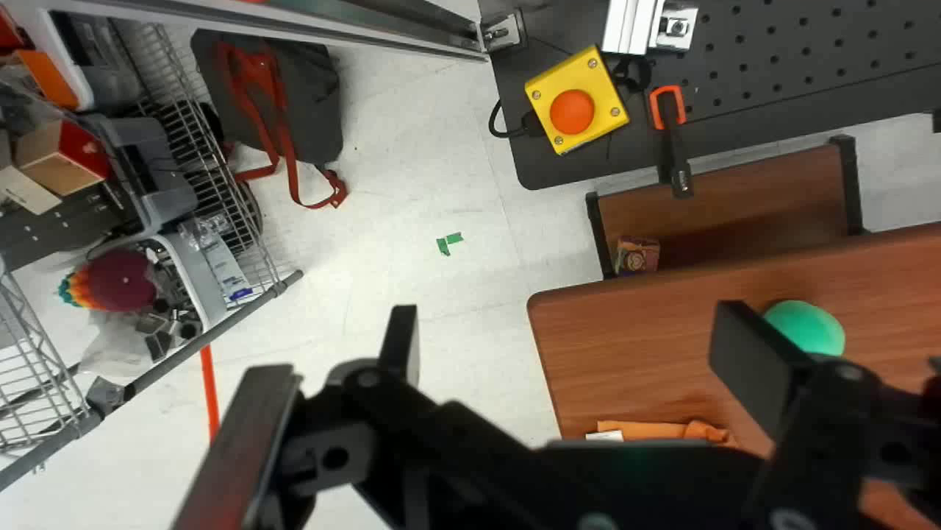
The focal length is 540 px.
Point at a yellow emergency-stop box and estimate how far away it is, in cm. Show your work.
Pixel: (573, 96)
Edges: (558, 65), (594, 138)
Apparent size = sqrt((594 - 558)^2 + (138 - 65)^2) = 81 px
True size ≈ 7.6 cm
Distance = focal length * true size / apparent size = 540 * 7.6 / 81 = 50.7 cm
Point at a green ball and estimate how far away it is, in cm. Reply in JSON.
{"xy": [811, 328], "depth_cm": 48.5}
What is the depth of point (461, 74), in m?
1.285
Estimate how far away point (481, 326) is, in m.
1.530
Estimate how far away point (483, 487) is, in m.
0.079
